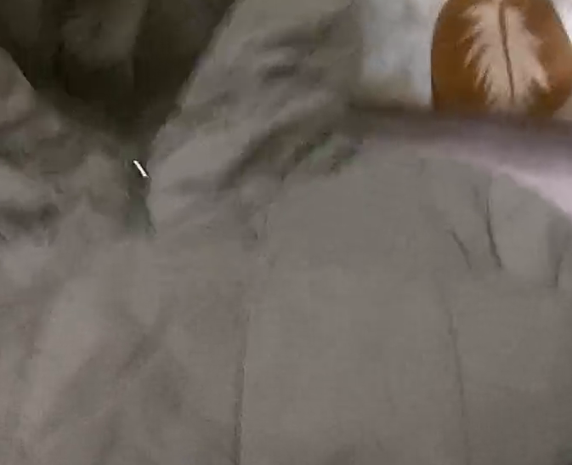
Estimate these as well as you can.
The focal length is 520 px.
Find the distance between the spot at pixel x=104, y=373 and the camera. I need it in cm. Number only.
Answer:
19.4
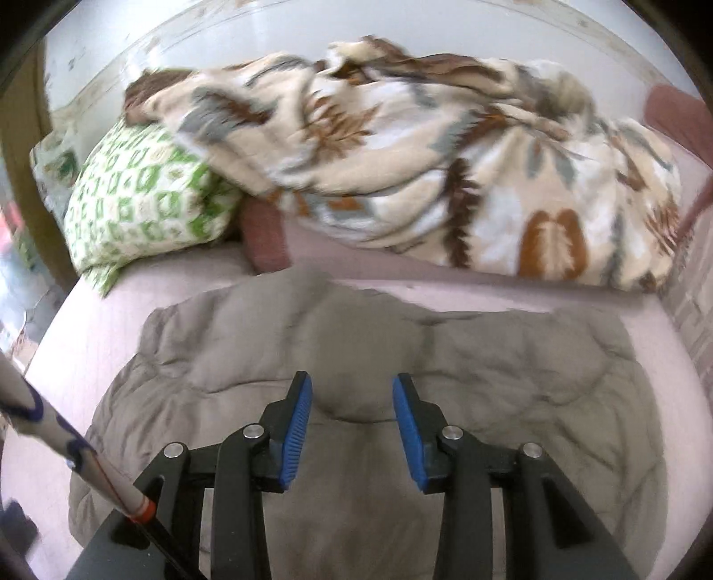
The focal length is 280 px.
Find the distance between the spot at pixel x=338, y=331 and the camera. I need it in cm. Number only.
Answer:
16.8
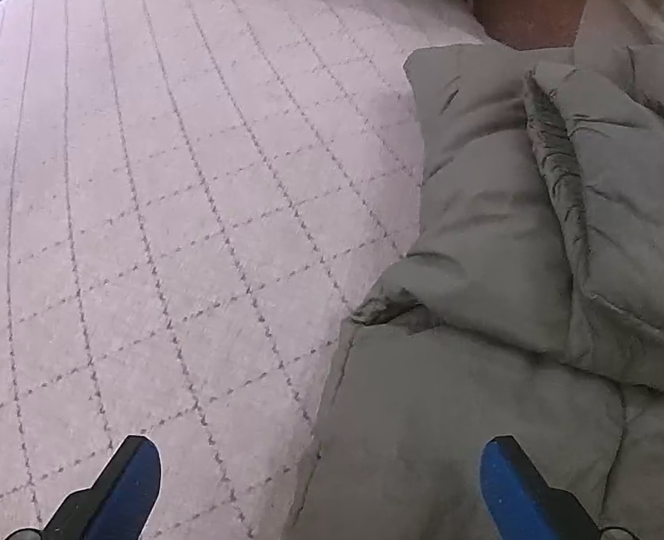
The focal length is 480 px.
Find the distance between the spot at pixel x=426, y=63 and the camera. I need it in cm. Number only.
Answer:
25.1
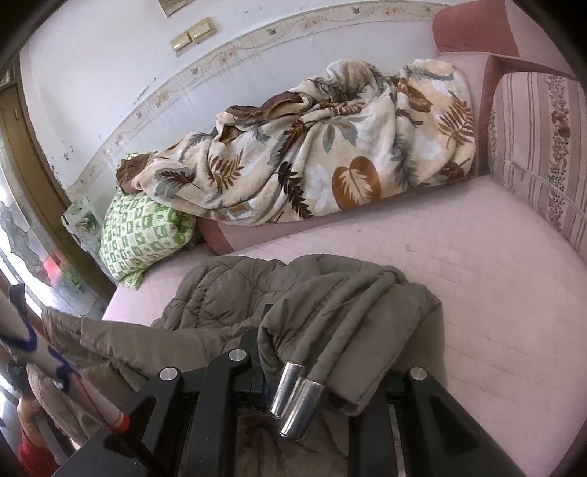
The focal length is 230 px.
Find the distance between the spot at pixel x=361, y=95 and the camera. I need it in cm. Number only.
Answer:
49.8
